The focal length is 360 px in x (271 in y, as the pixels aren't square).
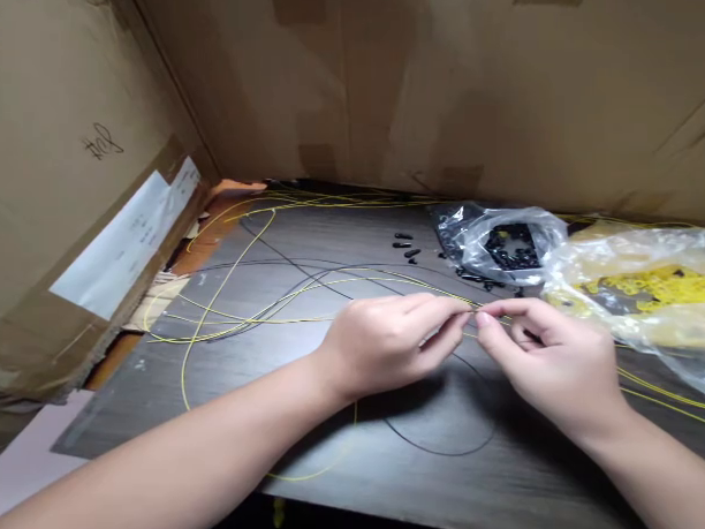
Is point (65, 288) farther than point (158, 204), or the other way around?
point (158, 204)

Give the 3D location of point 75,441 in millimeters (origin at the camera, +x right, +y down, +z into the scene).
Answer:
(-227, 191, 319)

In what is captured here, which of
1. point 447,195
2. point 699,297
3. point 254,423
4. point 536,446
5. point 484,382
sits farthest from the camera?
point 447,195

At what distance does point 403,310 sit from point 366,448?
0.160 metres

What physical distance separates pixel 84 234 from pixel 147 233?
8.6 centimetres

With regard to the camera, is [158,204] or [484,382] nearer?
[484,382]

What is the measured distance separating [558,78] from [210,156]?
0.473 meters

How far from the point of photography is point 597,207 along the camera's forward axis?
49.4 cm

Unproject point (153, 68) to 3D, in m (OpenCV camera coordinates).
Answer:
(-0.227, -0.295, 0.396)

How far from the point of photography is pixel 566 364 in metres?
0.244

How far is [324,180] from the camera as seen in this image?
581 millimetres

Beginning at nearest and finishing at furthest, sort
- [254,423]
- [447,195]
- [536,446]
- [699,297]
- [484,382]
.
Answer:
[254,423]
[536,446]
[484,382]
[699,297]
[447,195]

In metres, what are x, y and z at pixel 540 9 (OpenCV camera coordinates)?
(0.165, -0.297, 0.293)

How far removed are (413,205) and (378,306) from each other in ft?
1.071

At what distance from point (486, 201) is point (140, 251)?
0.467 meters

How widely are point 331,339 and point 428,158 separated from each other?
358 millimetres

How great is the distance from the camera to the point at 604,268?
0.414 m

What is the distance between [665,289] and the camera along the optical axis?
416 mm

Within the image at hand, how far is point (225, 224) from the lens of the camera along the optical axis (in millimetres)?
531

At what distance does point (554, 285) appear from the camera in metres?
0.397

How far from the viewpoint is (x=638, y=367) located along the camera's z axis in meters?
0.358

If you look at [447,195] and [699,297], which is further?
[447,195]

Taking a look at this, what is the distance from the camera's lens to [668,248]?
40.2 cm
